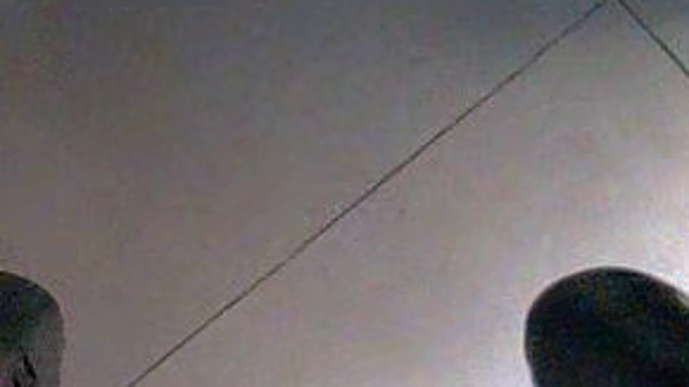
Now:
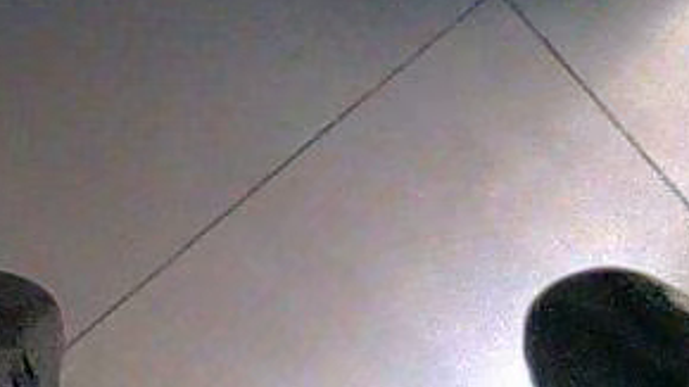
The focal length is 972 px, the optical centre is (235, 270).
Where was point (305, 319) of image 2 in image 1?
[419, 318]
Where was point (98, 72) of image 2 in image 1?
[219, 77]
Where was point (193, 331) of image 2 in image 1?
[309, 328]
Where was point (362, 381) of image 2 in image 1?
[476, 379]
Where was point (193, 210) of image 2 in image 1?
[310, 210]
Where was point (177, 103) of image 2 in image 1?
[295, 106]
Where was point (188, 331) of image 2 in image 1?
[304, 328]
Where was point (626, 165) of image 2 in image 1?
out of view
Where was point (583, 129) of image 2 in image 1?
out of view
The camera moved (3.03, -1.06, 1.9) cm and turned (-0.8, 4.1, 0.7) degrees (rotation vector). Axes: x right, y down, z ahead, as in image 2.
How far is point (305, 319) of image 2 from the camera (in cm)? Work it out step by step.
In image 1: (419, 318)
Lens distortion: small
With the camera's turn undone = (419, 318) rotated by (0.8, -4.1, -0.7) degrees = (348, 302)
Disparity in x = 348 - 305 = 43 px
Pixels from centre = 348 - 235 = 113 px
Depth = (focal length * move right - pixels from centre * move ahead) / disparity = (972 * 3.03 - 113 * 1.9) / 43 = (2945.16 - 214.7) / 43 = 2730.46 / 43 = 63.5 cm
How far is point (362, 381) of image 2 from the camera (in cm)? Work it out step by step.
In image 1: (476, 379)
Lens distortion: small
With the camera's turn undone = (476, 379) rotated by (0.8, -4.1, -0.7) degrees = (404, 361)
Disparity in x = 404 - 362 = 42 px
Pixels from centre = 404 - 235 = 169 px
Depth = (focal length * move right - pixels from centre * move ahead) / disparity = (972 * 3.03 - 169 * 1.9) / 42 = (2945.16 - 321.1) / 42 = 2624.06 / 42 = 62.5 cm
